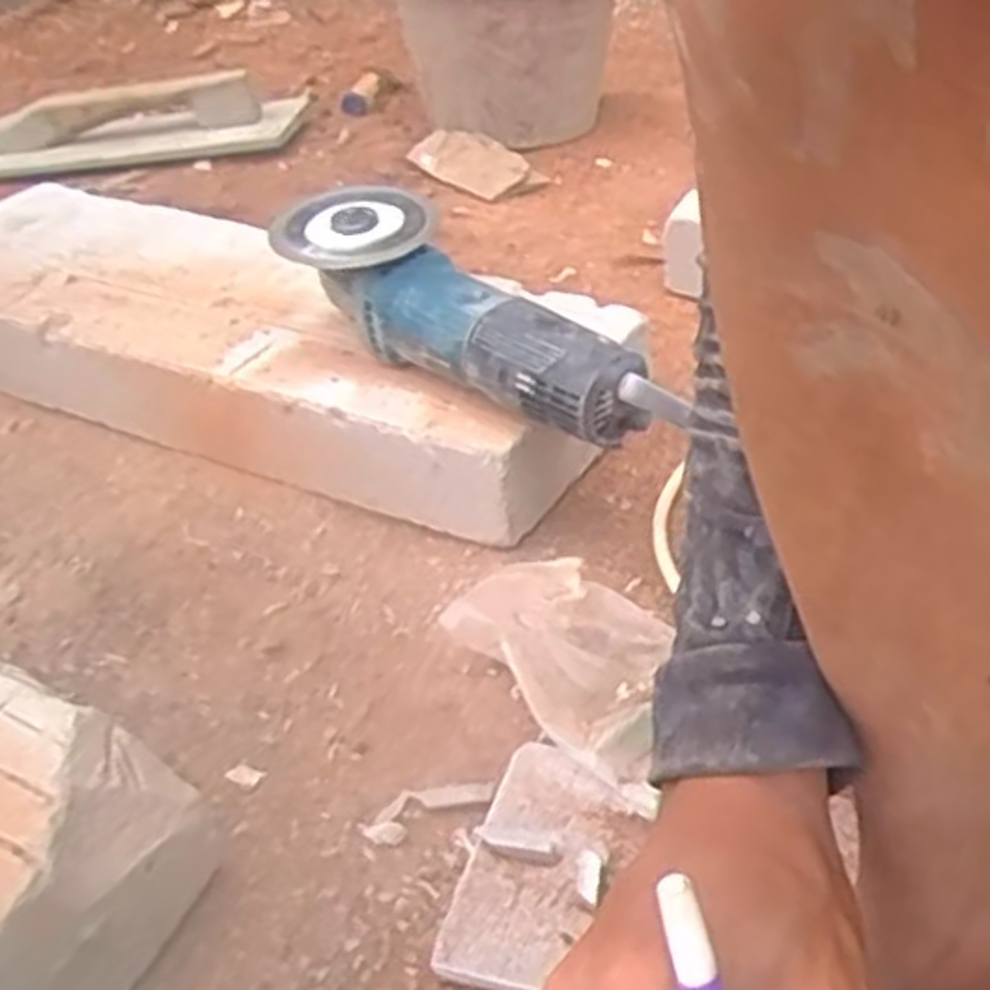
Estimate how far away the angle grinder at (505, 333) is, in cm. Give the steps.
Edges: (296, 204), (624, 439)
Physical size ≈ 24.3 cm
Apparent size = √((624 - 296)² + (439 - 204)²) = 403 px
Focal length ≈ 1160 px
Depth = focal length · physical size / apparent size = 1160 · 24.3 / 403 = 69.9 cm
